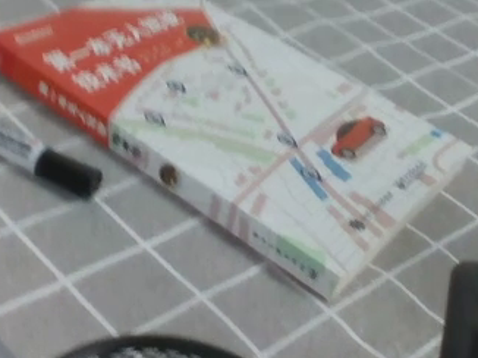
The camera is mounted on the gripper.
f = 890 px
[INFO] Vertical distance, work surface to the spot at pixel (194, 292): 0 mm
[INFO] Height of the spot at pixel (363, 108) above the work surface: 16 mm
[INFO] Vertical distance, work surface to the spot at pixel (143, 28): 15 mm
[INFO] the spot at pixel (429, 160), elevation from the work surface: 16 mm
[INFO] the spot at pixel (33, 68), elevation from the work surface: 16 mm
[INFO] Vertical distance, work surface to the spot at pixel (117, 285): 0 mm
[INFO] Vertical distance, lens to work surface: 276 mm
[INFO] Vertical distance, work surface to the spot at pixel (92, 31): 15 mm
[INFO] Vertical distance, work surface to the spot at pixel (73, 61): 16 mm
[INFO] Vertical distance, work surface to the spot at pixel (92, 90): 16 mm
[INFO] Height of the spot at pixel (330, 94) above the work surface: 15 mm
